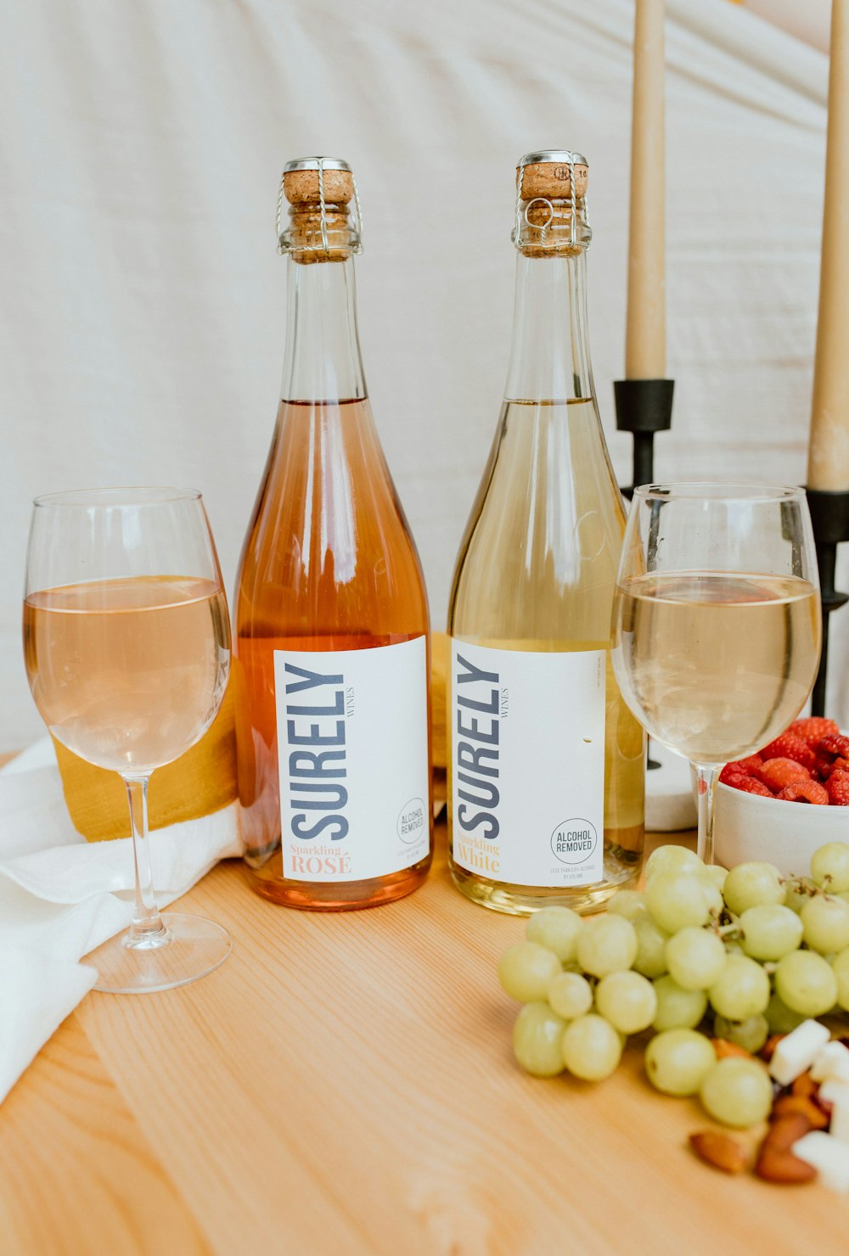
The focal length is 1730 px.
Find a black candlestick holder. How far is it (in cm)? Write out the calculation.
Position in the image: (643, 420)
Edge pixels: (629, 496), (644, 379)
Apparent size = sqrt((644 - 629)^2 + (496 - 379)^2) = 118 px
Physical size ≈ 5.5 cm
Depth = focal length * physical size / apparent size = 1730 * 5.5 / 118 = 80.6 cm
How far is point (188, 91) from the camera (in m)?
1.070
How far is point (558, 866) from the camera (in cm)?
71.0
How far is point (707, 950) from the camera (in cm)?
58.4
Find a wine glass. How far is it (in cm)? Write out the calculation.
Position in the image: (130, 677)
Edge pixels: (110, 489), (160, 986)
Apparent size = sqrt((160 - 110)^2 + (986 - 489)^2) = 500 px
Physical size ≈ 18.9 cm
Depth = focal length * physical size / apparent size = 1730 * 18.9 / 500 = 65.4 cm
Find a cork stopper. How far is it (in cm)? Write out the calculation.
Position in the image: (317, 210)
Edge pixels: (316, 157), (320, 261)
Apparent size = sqrt((320 - 316)^2 + (261 - 157)^2) = 104 px
Physical size ≈ 4.2 cm
Depth = focal length * physical size / apparent size = 1730 * 4.2 / 104 = 69.9 cm
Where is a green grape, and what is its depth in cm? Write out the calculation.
Position in the image: (539, 1040)
Edge pixels: (534, 1002), (544, 1077)
Apparent size = sqrt((544 - 534)^2 + (1077 - 1002)^2) = 76 px
Physical size ≈ 2.6 cm
Depth = focal length * physical size / apparent size = 1730 * 2.6 / 76 = 59.2 cm
